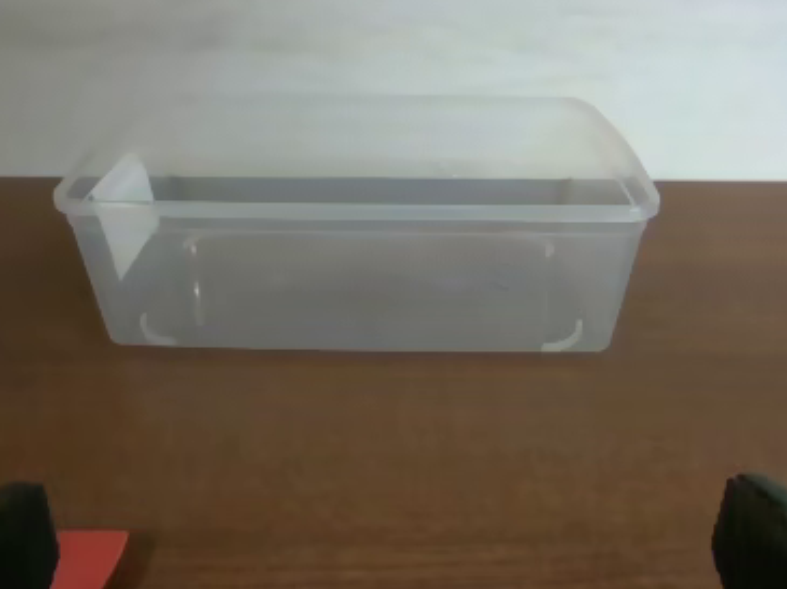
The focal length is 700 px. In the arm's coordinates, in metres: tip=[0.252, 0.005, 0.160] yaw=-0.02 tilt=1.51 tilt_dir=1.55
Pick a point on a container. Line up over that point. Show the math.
Container: at (384, 223)
Where the gripper would land: below the image
Offset right in the image: about -0.001 m
Offset up in the image: about 0.251 m
Image right, in the arm's axes = (cos(yaw), sin(yaw)) = (cos(-0.02), sin(-0.02)) = (1.000, -0.020)
Image up, in the arm's axes = (-sin(yaw), cos(yaw)) = (0.020, 1.000)
Move = offset right * image right + offset up * image up = -0.001 * (1.000, -0.020) + 0.251 * (0.020, 1.000) = (0.004, 0.251) m
Target = tip + move = (0.252, 0.005) + (0.004, 0.251) = (0.256, 0.256) m
Distance to move = sqrt(0.004^2 + 0.251^2) = 0.251 m
Already lined up (within 0.02 m)? 0.251 >= 0.02, so no
